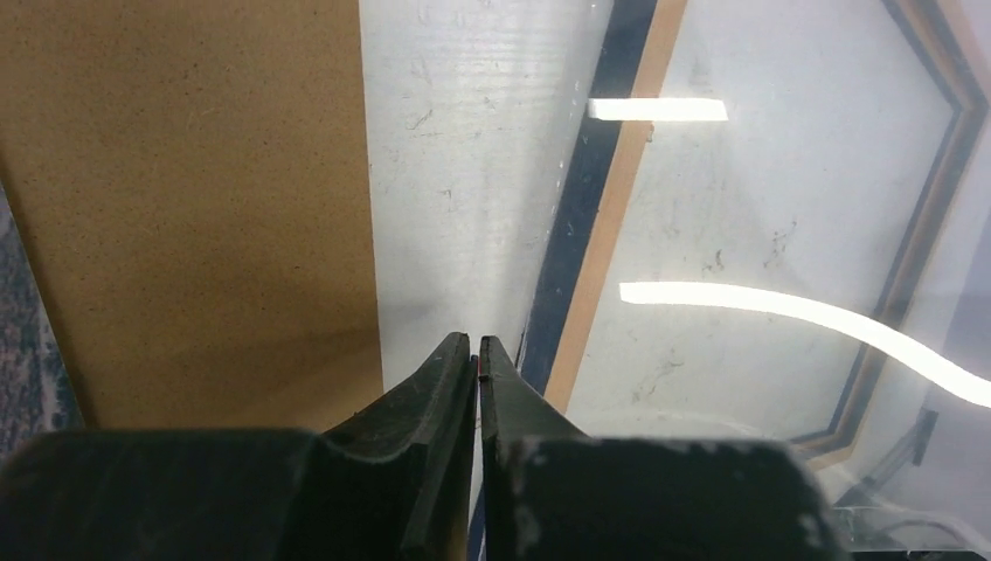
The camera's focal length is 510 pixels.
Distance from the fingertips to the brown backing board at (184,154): 3 inches.
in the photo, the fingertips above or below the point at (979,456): Above.
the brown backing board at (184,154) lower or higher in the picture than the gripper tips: Higher.
